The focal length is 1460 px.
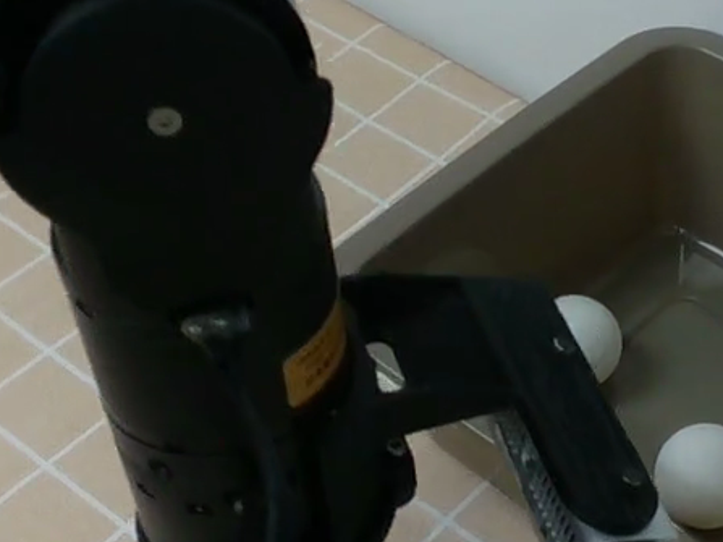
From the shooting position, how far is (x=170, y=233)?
0.267m

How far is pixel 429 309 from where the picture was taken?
36.8 centimetres

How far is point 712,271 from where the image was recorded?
647 mm

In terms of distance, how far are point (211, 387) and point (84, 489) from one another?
0.317m

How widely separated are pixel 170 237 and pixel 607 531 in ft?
0.423

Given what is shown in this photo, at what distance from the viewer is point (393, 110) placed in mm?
748

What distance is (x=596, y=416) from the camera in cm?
35.2

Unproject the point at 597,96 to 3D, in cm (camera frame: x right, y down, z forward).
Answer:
(9.8, -7.3, 60.9)

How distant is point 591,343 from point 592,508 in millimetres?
251

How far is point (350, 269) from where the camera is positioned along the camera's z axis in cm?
54.6

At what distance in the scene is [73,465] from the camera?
607 mm

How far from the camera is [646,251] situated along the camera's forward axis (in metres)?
0.658

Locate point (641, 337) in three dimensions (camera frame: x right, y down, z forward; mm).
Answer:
(120, 28, 622)

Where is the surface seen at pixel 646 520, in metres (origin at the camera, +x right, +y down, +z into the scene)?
(0.066, 0.058, 0.333)

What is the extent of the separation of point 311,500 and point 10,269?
0.385 m

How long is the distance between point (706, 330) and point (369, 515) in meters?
0.306

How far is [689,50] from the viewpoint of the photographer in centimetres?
61.8

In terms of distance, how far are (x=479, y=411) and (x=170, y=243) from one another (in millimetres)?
111
